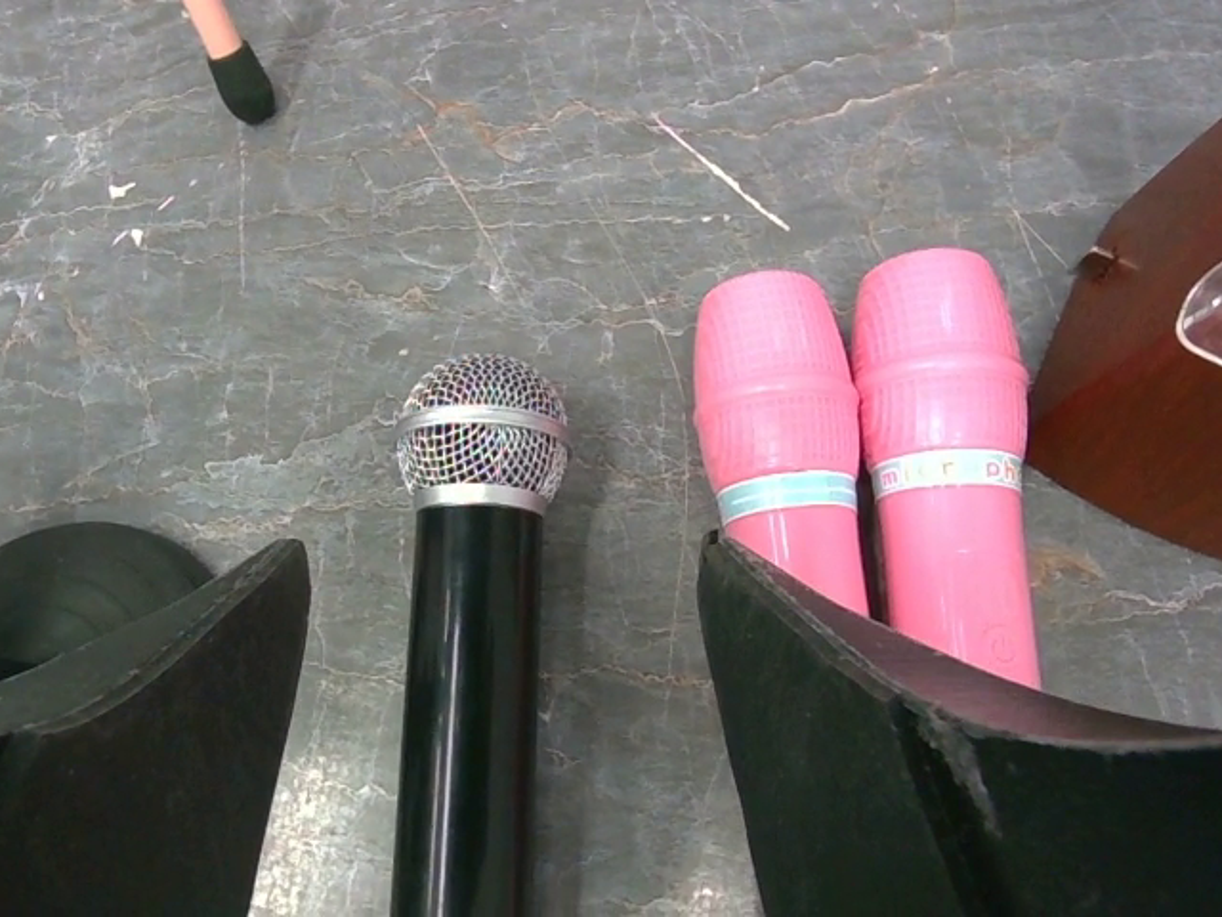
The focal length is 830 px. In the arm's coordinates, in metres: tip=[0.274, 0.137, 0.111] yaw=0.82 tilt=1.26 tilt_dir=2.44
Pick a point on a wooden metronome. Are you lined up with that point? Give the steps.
Wooden metronome: at (1198, 383)
Where the gripper would land if lowered straight down: (535, 617)
Offset right in the picture ≈ 0.154 m
Offset up in the picture ≈ 0.047 m
Picture right, in the arm's axes = (cos(yaw), sin(yaw)) = (cos(0.82), sin(0.82)) = (0.682, 0.731)
Picture up, in the arm's axes = (-sin(yaw), cos(yaw)) = (-0.731, 0.682)
Move = offset right × picture right + offset up × picture up = 0.154 × (0.682, 0.731) + 0.047 × (-0.731, 0.682) = (0.071, 0.145) m
Target = tip + move = (0.274, 0.137) + (0.071, 0.145) = (0.345, 0.282) m
Distance to move = √(0.071² + 0.145²) = 0.161 m
Lined up (within 0.02 m)? 0.161 ≥ 0.02, so no
